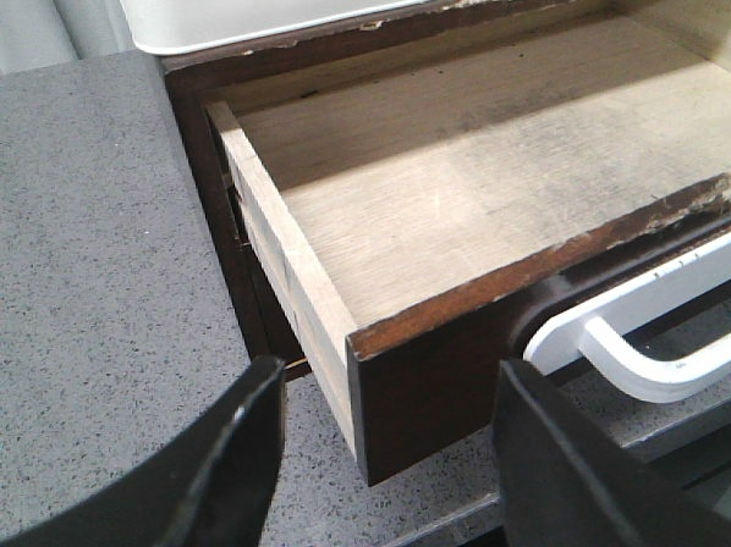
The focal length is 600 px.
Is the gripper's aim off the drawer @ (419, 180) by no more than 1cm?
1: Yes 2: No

2: No

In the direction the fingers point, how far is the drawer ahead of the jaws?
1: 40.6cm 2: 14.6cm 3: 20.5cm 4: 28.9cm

3: 20.5cm

